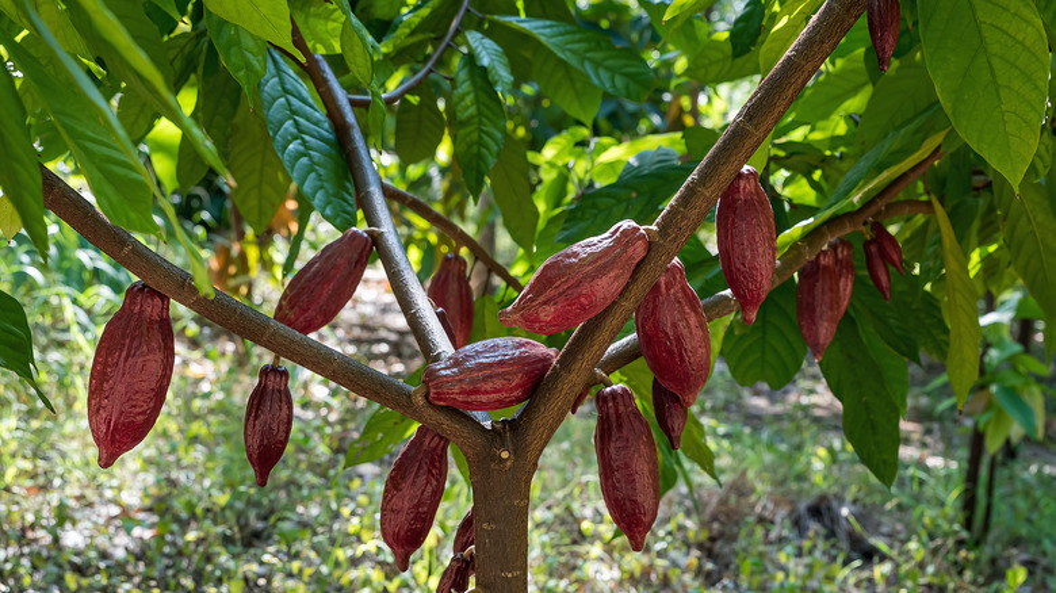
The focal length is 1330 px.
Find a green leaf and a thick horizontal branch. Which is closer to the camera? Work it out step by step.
Green leaf: pixel (959, 313), depth ≈ 152.2 cm
Thick horizontal branch: pixel (240, 312), depth ≈ 118.1 cm
Compare the depths: 118.1 < 152.2
Closer: thick horizontal branch
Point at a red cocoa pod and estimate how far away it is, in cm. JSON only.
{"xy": [130, 372], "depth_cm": 121.6}
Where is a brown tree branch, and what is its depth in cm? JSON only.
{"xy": [451, 232], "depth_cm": 172.9}
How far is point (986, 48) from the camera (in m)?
1.200
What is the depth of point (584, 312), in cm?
117.1
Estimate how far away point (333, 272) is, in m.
1.368
